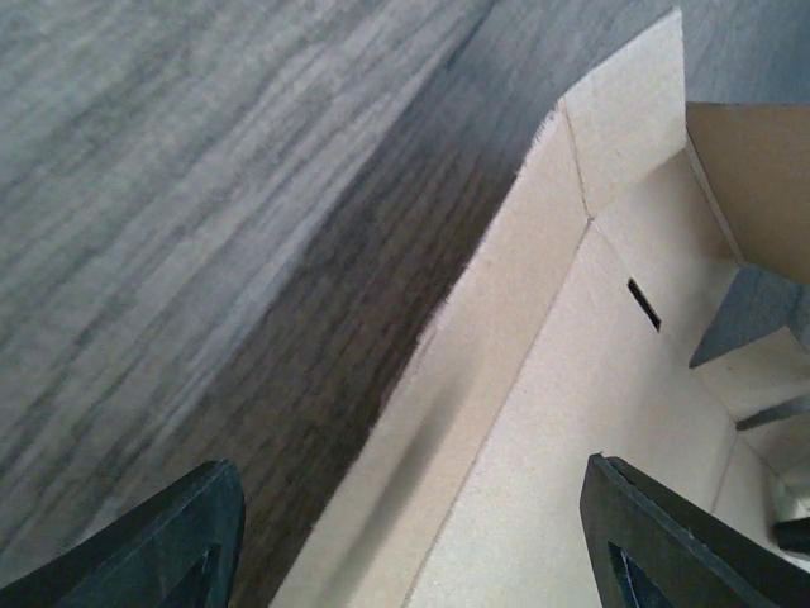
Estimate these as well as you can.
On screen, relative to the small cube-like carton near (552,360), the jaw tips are lower.
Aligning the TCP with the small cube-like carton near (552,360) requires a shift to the right.
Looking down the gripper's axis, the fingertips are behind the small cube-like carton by 74mm.
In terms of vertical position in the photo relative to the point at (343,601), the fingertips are further up.
